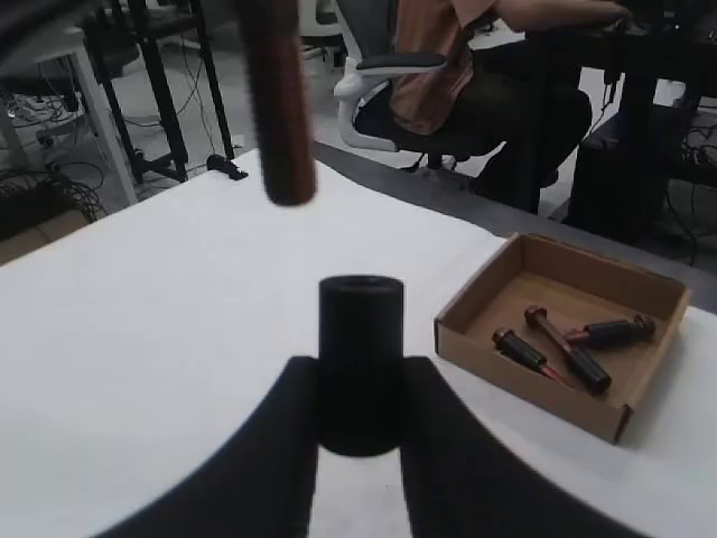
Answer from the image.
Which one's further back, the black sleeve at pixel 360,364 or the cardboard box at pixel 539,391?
cardboard box

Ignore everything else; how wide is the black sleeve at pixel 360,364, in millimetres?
18

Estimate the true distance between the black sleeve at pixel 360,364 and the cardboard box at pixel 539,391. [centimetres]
33.6

